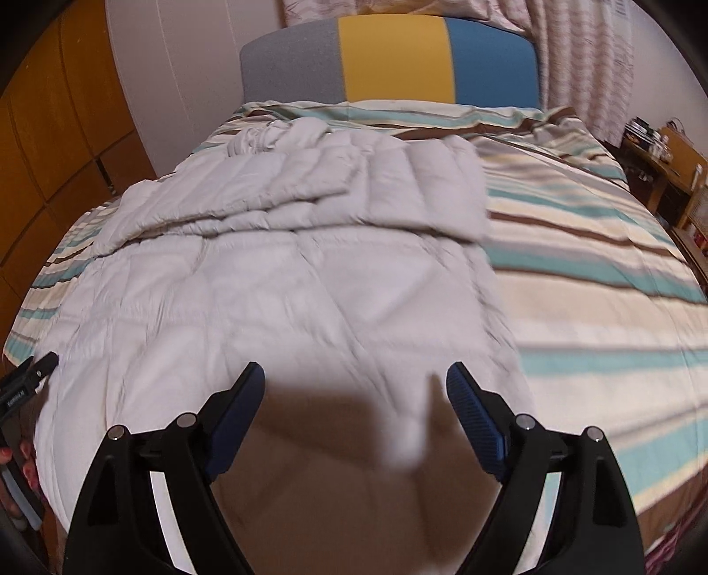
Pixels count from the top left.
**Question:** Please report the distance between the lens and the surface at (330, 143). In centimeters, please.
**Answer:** Around 33.3 cm

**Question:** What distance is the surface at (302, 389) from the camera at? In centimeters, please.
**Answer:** Around 13.1 cm

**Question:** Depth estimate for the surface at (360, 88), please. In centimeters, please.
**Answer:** Around 72.0 cm

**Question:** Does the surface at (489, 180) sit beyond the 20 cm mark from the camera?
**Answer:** Yes

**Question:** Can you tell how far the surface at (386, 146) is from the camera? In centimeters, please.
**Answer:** Around 31.3 cm

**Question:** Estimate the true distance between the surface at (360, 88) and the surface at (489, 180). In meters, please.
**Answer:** Around 0.707 m

